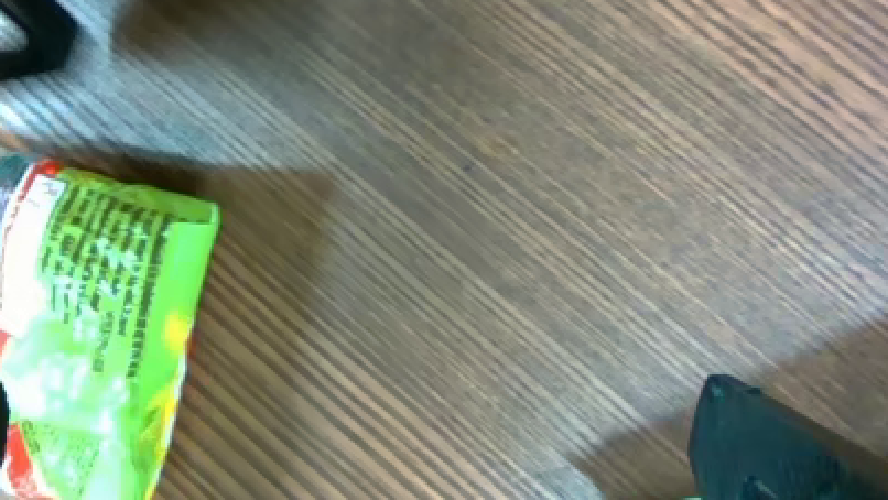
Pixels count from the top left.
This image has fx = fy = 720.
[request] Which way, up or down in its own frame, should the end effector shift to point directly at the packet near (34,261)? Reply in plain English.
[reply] It's down.
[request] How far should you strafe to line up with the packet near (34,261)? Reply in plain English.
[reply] About 8.8 cm left, I think.
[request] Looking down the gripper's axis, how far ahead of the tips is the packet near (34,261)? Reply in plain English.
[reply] Approximately 9.4 cm.
